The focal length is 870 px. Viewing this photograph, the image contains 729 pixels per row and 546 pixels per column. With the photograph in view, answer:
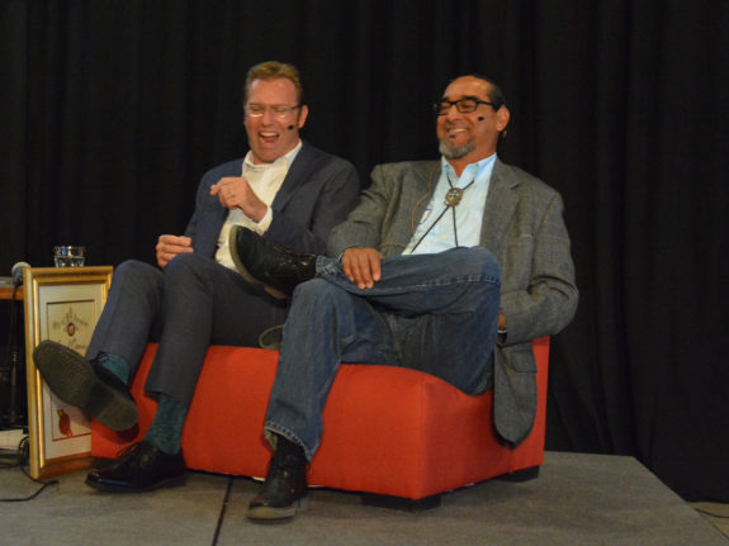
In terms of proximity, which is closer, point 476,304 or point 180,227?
point 476,304

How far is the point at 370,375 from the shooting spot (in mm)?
2236

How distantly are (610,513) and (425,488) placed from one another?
0.53m

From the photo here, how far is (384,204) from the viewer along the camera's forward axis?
2.83 m

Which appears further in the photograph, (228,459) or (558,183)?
(558,183)

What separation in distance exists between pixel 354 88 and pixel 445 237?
0.91 meters

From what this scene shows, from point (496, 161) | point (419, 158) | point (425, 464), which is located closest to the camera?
point (425, 464)

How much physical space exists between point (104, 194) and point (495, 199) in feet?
5.73

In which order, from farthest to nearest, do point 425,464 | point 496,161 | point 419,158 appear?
1. point 419,158
2. point 496,161
3. point 425,464

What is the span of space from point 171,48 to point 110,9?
1.07ft

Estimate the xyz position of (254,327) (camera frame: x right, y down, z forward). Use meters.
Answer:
(-0.32, 0.16, 2.56)

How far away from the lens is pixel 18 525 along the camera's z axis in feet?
6.65

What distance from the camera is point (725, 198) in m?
2.99

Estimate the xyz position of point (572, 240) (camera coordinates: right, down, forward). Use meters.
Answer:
(0.75, -0.12, 3.16)

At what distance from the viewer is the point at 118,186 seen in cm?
358

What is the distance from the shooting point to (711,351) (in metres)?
3.01

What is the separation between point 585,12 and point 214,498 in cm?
212

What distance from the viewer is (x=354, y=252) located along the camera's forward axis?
2271mm

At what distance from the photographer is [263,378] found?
2.35 m

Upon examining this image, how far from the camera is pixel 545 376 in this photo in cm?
257

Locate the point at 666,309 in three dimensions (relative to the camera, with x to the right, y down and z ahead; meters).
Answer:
(1.05, 0.13, 3.04)

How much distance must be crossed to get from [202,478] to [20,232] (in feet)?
5.25
